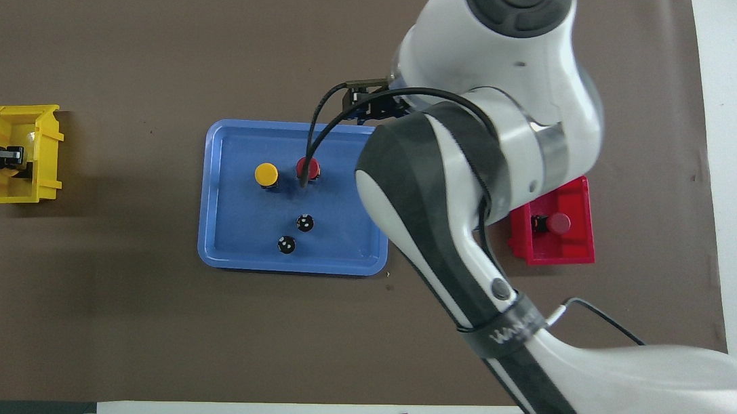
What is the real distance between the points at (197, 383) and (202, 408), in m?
0.043
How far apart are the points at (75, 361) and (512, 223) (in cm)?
80.9
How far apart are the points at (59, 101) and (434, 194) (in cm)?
79.8
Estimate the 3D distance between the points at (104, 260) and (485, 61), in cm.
75.1
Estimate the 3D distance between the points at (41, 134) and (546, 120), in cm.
77.8
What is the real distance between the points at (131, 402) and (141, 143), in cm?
46.0
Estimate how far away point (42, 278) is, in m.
0.835
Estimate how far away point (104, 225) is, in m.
0.841
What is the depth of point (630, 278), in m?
0.839
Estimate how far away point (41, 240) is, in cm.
84.2
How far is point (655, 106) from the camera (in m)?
0.876
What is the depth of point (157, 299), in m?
0.836
